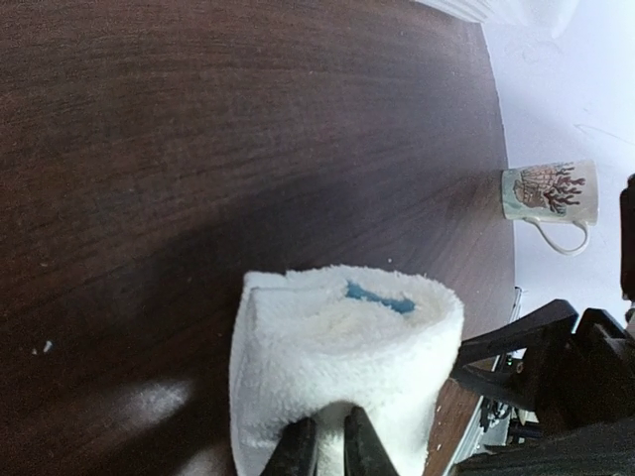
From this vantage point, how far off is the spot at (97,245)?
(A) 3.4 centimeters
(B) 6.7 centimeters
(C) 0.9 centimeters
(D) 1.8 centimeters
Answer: B
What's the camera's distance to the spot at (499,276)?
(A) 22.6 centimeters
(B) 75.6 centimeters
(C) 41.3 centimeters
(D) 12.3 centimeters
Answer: C
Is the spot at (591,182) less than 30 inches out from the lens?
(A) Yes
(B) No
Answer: A
